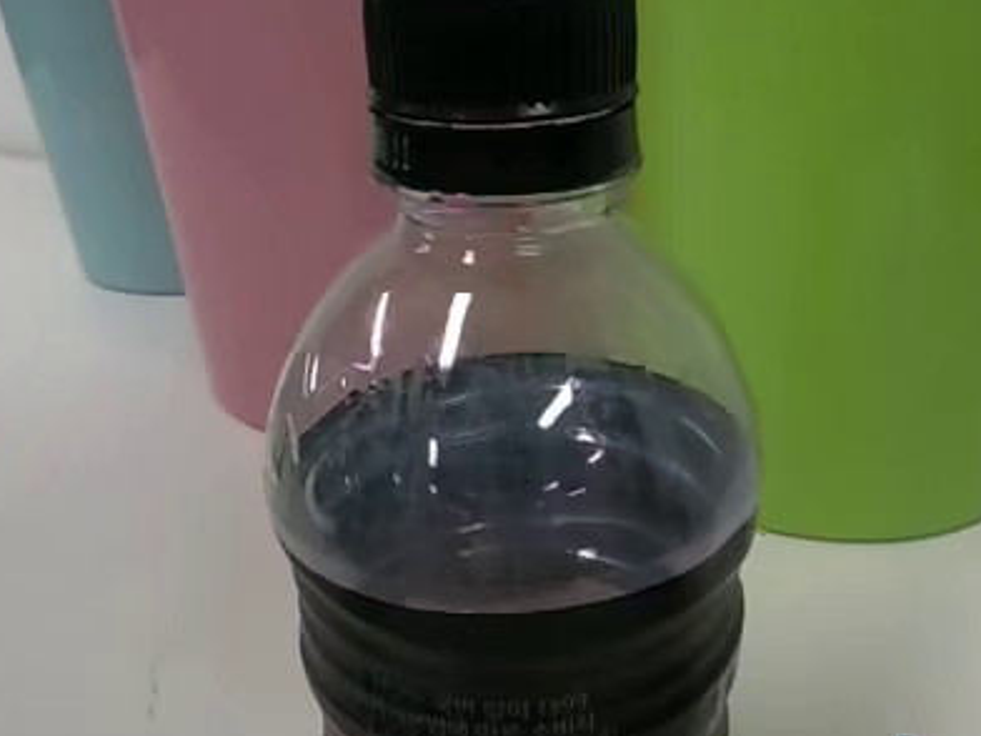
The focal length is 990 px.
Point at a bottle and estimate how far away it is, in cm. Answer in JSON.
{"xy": [514, 511], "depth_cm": 11.4}
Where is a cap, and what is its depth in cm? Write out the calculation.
Position in the image: (456, 73)
Opposite edges: (369, 80), (634, 68)
Size in the image = √((634 - 369)² + (80 - 68)²) = 265 px
True size ≈ 2.9 cm
Depth = focal length × true size / size in the image = 990 × 2.9 / 265 = 10.8 cm
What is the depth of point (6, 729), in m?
0.265
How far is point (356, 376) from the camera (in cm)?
11.9
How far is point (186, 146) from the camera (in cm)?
34.0
